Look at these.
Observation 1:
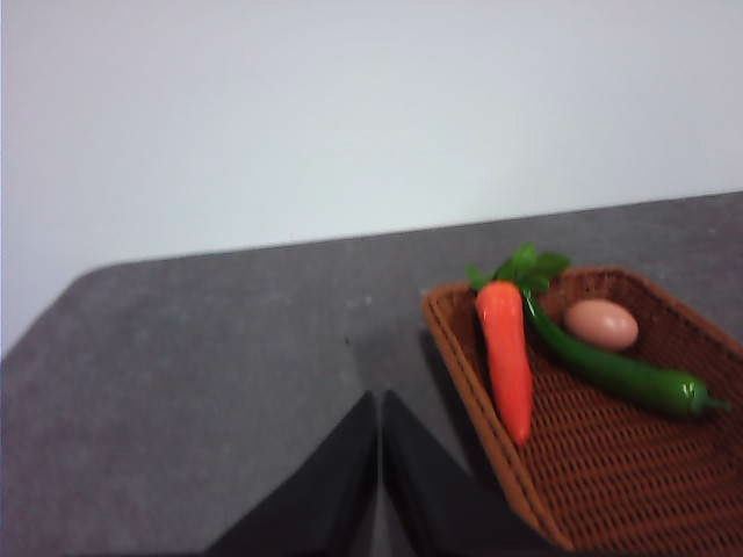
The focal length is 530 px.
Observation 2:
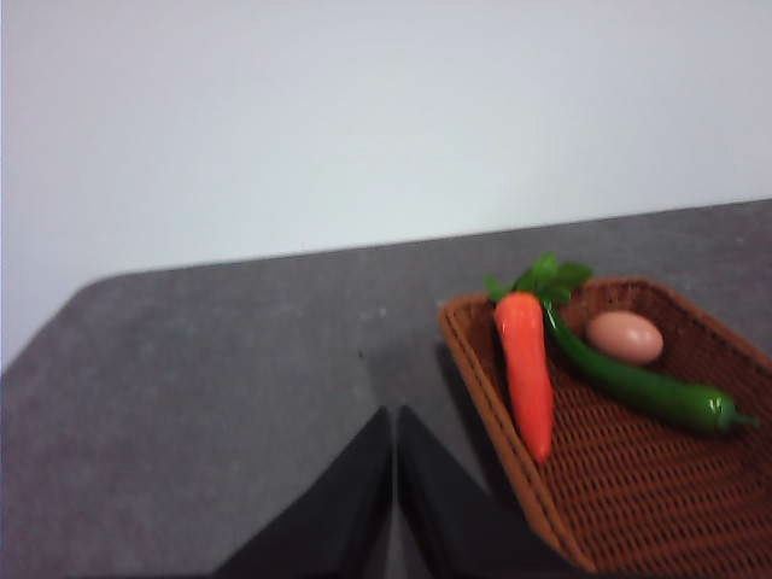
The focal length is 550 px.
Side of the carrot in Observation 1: right.
